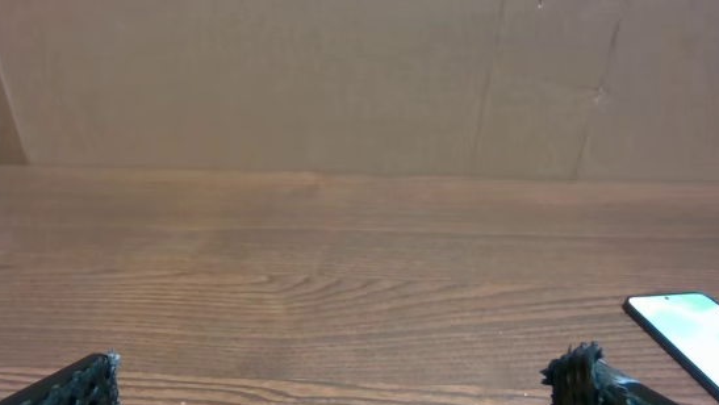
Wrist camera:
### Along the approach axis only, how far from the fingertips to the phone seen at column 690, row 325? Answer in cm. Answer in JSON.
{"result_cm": 20.0}

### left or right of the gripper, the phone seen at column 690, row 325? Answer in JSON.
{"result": "right"}

